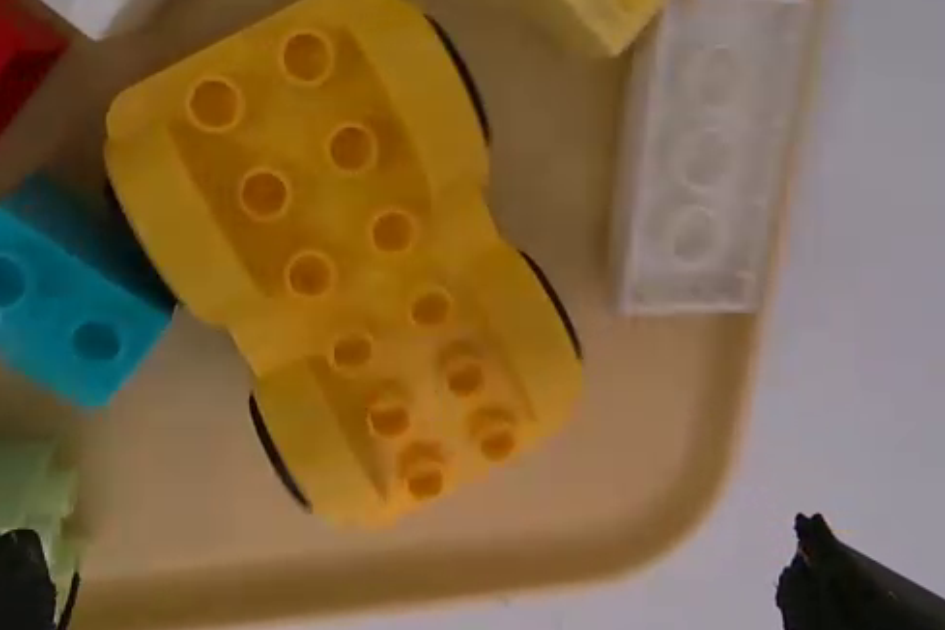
Assuming x increases rightward, does the blue block seen at 51,292 have a larger x-coordinate than the image's centre pixel?
Answer: no
If a push sent the white block seen at 715,153 sliding away from the blue block seen at 51,292, which direction would it head from the camera's viewpoint, left or right?
Answer: right
If this image loads line by line from the top down, which of the white block seen at 715,153 or the blue block seen at 51,292 appears on screen first?
Answer: the white block
